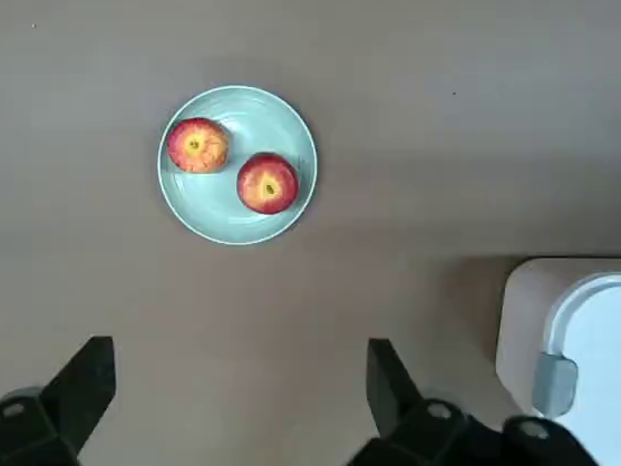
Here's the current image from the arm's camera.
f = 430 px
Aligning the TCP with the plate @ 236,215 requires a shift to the left.
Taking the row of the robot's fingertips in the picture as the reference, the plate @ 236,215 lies above it.
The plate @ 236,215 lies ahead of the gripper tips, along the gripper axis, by 414 millimeters.
